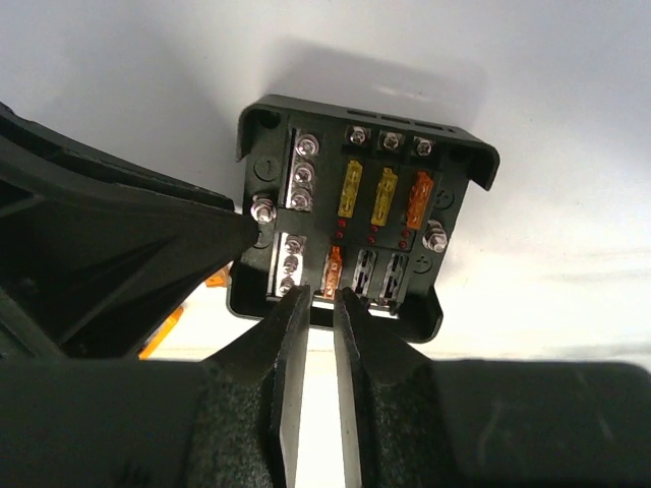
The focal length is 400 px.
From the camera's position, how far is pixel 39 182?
0.089 meters

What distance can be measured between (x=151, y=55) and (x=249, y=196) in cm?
6.4

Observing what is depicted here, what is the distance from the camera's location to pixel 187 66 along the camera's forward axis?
151 mm

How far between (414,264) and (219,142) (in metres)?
0.094

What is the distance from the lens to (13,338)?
98mm

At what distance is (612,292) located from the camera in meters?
0.193

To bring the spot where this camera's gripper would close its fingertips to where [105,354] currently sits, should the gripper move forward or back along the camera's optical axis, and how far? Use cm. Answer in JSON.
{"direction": "back", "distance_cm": 2.2}

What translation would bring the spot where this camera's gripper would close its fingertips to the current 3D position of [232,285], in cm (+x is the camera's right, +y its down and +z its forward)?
(-3.4, -0.2, 1.5)

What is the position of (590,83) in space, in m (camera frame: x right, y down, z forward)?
(0.100, -0.062, 0.151)

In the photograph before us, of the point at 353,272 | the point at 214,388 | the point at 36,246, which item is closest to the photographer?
the point at 214,388

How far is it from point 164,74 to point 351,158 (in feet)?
0.264

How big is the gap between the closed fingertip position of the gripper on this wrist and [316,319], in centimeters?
2.5

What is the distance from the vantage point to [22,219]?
98 mm

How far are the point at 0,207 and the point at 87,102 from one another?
8.8 cm

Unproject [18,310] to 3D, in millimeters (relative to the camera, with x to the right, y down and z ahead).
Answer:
(-75, 15, 96)

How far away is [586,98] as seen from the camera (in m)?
0.154

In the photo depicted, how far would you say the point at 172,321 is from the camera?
194 millimetres

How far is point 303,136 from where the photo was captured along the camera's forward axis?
13.7cm

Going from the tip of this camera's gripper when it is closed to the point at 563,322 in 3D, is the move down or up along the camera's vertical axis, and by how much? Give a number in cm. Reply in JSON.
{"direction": "down", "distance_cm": 2.1}

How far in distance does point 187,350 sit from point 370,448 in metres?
0.176

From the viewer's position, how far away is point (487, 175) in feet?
0.446

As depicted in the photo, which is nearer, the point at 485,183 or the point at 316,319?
the point at 485,183

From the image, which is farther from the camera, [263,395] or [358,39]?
[358,39]

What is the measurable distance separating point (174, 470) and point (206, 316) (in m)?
0.182

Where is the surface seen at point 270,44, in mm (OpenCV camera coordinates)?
(-22, -75, 147)

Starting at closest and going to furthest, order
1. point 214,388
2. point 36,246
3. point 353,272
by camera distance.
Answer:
point 214,388 < point 36,246 < point 353,272

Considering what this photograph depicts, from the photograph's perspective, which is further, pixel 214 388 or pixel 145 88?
pixel 145 88
